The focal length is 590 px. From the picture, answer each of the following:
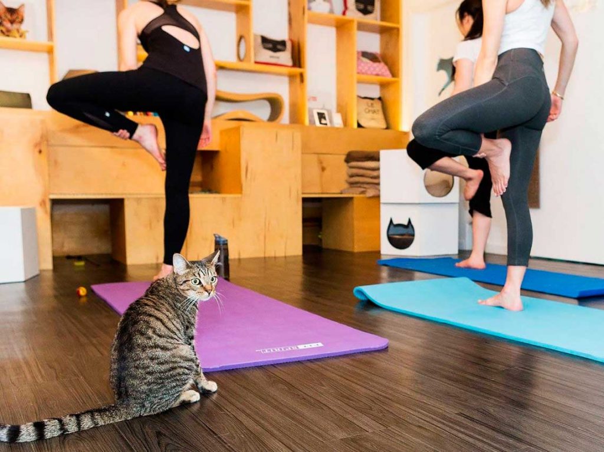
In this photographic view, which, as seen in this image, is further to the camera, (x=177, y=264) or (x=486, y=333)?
(x=486, y=333)

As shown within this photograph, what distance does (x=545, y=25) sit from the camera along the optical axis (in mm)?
1929

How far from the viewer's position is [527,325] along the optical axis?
175 centimetres

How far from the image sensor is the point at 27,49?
3900 millimetres

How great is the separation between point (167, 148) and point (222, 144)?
1.64 m

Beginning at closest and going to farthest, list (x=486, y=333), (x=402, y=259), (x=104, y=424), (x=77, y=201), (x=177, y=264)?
(x=104, y=424) < (x=177, y=264) < (x=486, y=333) < (x=402, y=259) < (x=77, y=201)

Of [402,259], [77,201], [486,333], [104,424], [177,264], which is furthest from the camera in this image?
[77,201]

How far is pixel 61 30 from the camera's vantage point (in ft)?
13.0

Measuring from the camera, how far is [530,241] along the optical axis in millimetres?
1970

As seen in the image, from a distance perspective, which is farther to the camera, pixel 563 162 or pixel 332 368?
pixel 563 162

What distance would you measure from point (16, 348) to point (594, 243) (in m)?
3.03

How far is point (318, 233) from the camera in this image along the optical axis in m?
4.81

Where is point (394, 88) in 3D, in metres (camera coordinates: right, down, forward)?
(0.78, -1.16, 4.93)

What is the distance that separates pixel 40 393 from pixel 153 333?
301mm

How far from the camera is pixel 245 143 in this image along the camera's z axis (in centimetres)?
382

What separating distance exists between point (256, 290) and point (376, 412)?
4.74ft

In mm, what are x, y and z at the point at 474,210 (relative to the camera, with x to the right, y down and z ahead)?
(897, -80, 3061)

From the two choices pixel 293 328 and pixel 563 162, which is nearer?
pixel 293 328

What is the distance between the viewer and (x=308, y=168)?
13.9ft

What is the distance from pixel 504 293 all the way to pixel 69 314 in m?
1.50

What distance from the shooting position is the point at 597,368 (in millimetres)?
1372

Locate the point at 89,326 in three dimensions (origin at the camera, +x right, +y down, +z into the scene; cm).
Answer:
(-68, 32, 188)

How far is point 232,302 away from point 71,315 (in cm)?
57
